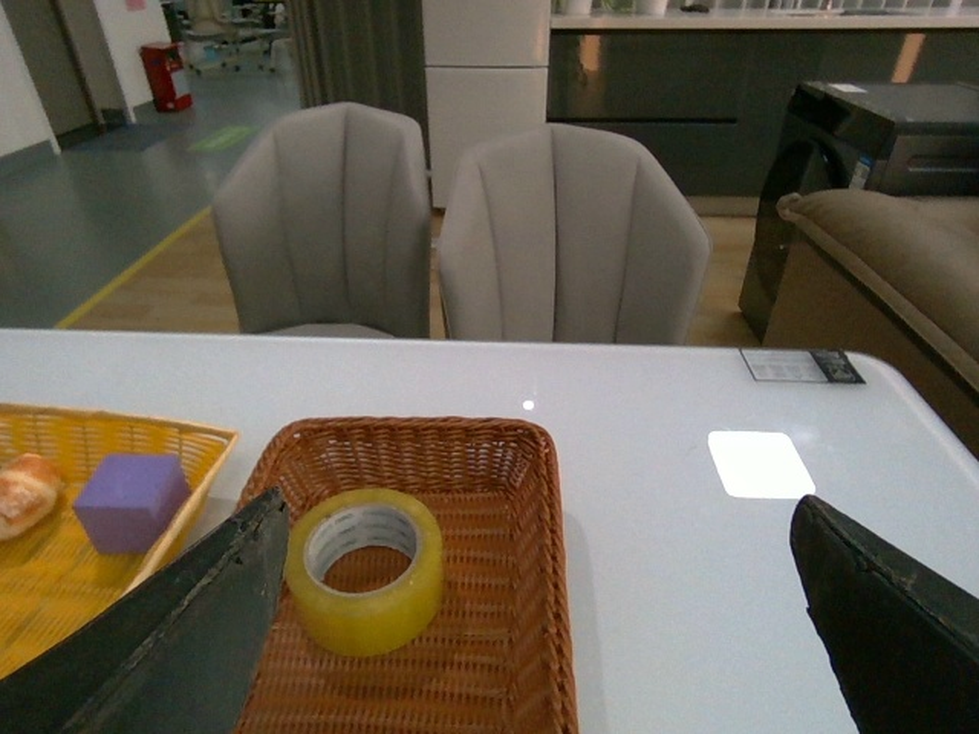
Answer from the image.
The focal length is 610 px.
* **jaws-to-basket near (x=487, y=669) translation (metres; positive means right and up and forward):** [-0.011, -0.316, 0.185]
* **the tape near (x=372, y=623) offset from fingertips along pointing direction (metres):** 0.192
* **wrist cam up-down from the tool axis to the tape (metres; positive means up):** -0.278
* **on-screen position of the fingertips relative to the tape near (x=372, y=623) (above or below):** above
